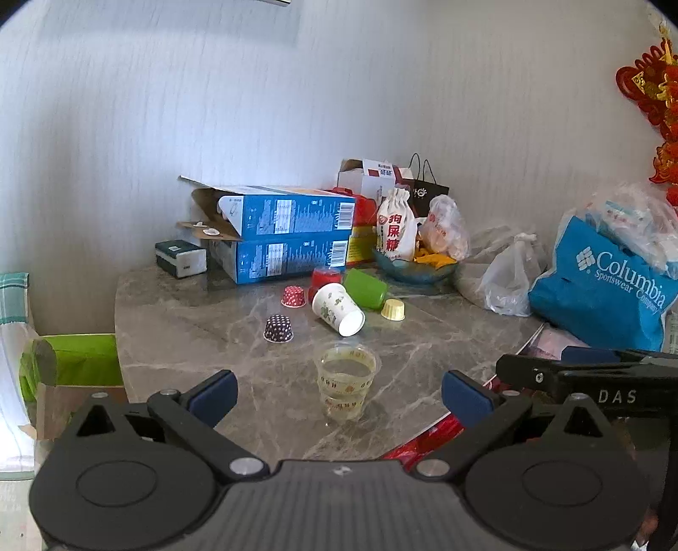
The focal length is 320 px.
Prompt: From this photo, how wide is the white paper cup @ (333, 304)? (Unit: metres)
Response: 0.058

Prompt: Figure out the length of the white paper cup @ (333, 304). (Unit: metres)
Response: 0.096

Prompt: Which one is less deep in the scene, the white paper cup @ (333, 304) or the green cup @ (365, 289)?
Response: white paper cup

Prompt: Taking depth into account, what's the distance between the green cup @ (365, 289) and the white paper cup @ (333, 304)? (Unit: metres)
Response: 0.116

